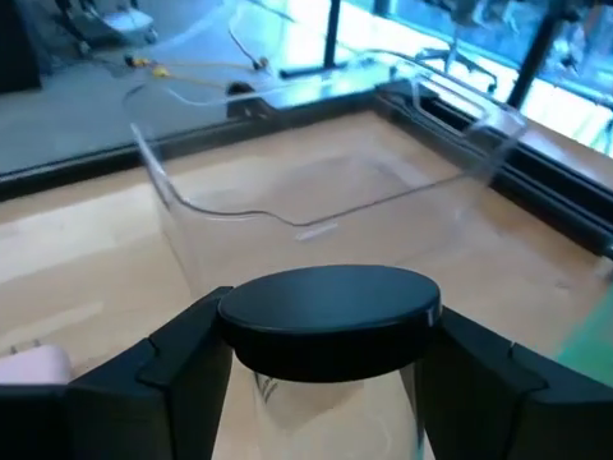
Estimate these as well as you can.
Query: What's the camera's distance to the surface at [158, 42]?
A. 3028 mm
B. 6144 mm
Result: A. 3028 mm
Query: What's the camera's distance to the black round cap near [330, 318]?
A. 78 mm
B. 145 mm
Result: A. 78 mm
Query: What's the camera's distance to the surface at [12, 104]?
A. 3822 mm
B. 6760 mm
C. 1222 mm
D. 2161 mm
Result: D. 2161 mm
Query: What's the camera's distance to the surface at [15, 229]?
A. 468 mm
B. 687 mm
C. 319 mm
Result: C. 319 mm
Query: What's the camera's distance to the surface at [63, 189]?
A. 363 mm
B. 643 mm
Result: A. 363 mm
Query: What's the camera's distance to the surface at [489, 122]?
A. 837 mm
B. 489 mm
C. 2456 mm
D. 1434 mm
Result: B. 489 mm
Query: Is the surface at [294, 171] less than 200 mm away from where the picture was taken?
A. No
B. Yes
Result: A. No
